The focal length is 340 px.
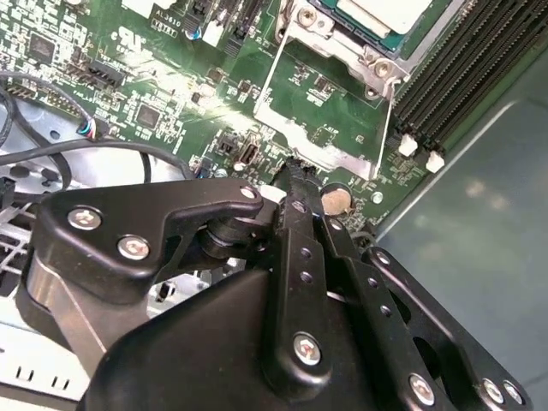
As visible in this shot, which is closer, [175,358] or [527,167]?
[175,358]

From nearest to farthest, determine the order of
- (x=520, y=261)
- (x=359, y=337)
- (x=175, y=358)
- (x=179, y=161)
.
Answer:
(x=175, y=358) → (x=359, y=337) → (x=520, y=261) → (x=179, y=161)

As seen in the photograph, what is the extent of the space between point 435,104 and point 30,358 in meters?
0.257

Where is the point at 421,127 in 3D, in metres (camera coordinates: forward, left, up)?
(0.191, -0.084, 0.043)

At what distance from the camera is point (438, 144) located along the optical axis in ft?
0.624

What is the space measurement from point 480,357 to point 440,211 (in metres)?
0.117

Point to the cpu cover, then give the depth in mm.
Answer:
(317, 145), 200 mm

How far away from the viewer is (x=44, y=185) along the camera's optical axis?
225 mm

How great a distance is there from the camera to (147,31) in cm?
16.5

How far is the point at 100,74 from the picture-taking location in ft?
0.574

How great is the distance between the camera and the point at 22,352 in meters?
0.177

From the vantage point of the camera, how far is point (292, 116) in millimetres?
190

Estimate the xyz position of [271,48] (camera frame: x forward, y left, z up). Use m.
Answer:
(0.170, 0.001, 0.078)

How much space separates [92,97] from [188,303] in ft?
0.525

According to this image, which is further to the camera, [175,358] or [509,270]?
[509,270]

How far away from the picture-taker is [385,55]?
0.168 meters

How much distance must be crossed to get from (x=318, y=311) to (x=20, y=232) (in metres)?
0.194

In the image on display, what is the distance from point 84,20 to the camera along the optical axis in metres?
0.162
